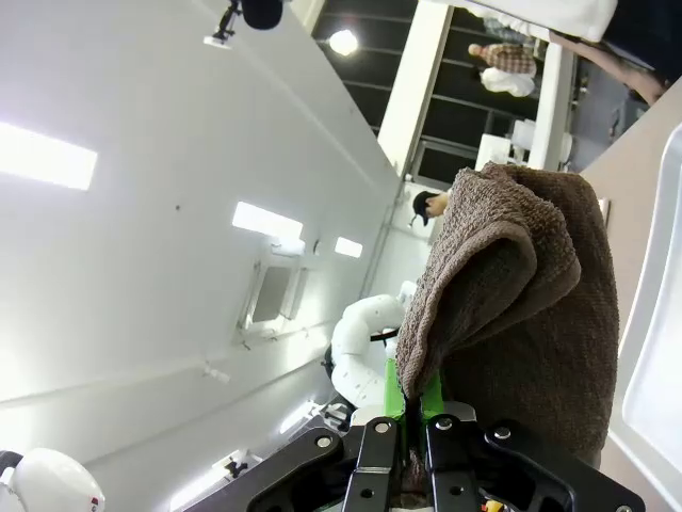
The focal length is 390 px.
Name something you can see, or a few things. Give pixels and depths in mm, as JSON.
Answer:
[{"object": "folded brown cloth", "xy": [522, 309], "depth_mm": 111}]

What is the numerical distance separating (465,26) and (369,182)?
420.7 centimetres

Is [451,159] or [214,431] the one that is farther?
[451,159]

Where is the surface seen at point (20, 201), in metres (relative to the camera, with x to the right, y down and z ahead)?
(-1.275, -0.270, 1.195)

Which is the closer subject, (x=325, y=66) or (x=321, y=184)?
(x=325, y=66)

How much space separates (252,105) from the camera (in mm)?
2419

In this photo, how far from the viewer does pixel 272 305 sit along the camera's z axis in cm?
347.0

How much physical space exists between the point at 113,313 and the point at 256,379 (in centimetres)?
193.0

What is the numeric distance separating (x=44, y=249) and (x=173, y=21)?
126.8 centimetres

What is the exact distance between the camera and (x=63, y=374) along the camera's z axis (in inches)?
61.46

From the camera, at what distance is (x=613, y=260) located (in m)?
0.504

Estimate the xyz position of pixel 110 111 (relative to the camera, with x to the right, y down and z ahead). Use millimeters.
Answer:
(-1032, -716, 1483)

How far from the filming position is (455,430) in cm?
9.4

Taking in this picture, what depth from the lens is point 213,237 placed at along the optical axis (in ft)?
8.163

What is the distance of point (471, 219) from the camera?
111 mm

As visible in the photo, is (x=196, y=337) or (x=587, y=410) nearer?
(x=587, y=410)

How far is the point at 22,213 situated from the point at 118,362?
1.030 meters

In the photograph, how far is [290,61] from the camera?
2649 mm
